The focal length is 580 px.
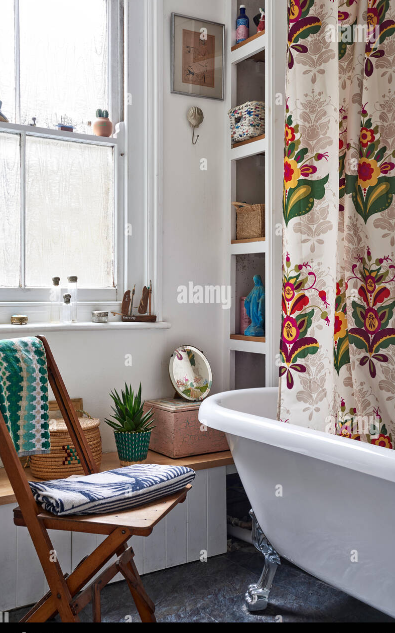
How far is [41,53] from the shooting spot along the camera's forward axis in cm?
237

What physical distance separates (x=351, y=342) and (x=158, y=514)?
93 centimetres

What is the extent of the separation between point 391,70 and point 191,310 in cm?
127

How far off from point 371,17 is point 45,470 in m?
1.92

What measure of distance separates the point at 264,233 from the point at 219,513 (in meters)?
1.18

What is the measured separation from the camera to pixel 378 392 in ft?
6.30

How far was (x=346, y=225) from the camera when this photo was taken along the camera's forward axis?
201cm

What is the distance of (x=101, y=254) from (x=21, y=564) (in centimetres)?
126

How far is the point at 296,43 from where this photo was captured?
6.19 feet

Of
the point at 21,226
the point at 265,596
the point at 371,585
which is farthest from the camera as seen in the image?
the point at 21,226

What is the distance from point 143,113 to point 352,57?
3.09ft

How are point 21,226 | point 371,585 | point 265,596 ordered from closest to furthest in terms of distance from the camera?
point 371,585 → point 265,596 → point 21,226

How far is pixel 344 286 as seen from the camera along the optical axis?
2006 millimetres

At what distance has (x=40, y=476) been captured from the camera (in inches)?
78.8

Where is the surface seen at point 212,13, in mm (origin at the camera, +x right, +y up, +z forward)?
(68, 1410, 2696)

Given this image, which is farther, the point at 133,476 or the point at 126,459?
the point at 126,459

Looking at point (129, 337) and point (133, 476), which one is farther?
point (129, 337)

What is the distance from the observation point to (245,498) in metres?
2.68

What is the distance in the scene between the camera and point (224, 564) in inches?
86.1

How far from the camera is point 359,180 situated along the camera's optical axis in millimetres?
2000

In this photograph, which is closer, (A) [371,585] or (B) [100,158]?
(A) [371,585]

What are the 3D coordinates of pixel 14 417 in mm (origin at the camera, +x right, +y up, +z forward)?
(-495, -274, 1569)

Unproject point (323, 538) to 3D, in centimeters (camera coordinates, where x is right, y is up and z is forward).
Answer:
(34, -60, 157)
